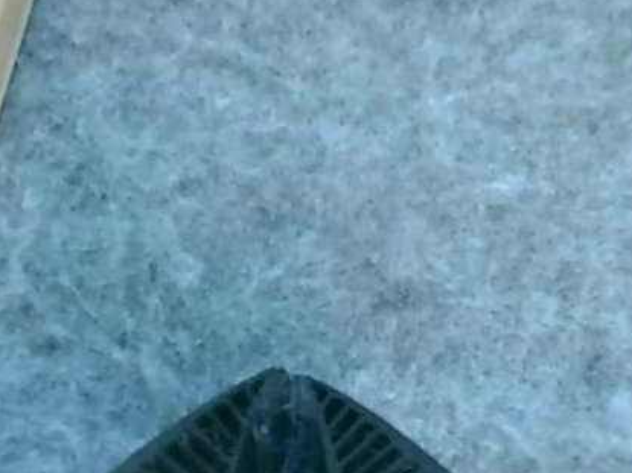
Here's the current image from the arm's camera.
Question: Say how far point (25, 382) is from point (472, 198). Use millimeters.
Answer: 98

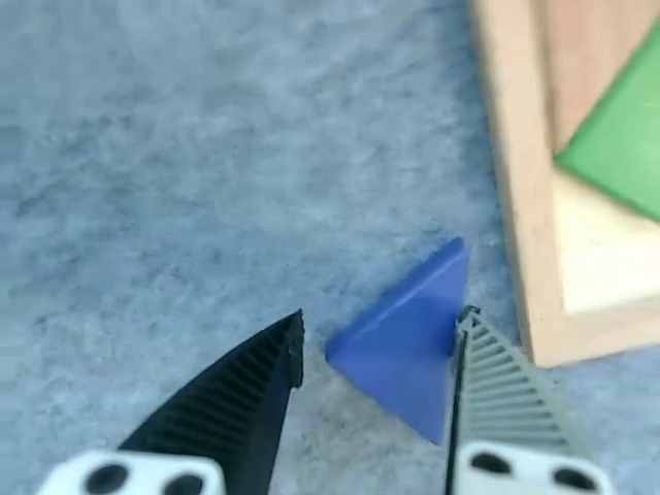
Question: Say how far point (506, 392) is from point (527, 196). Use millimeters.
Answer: 42

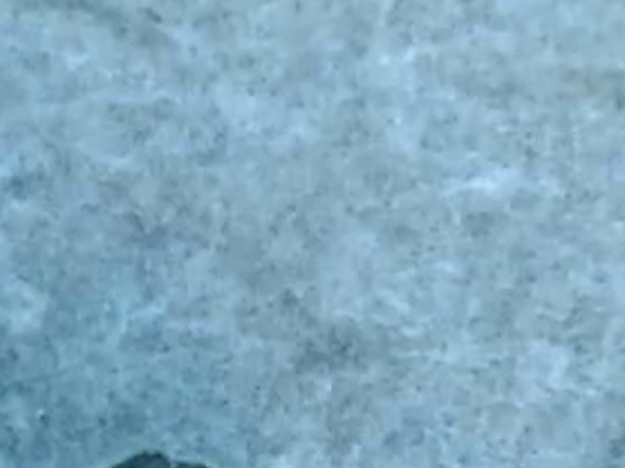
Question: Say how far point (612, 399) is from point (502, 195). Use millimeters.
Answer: 31

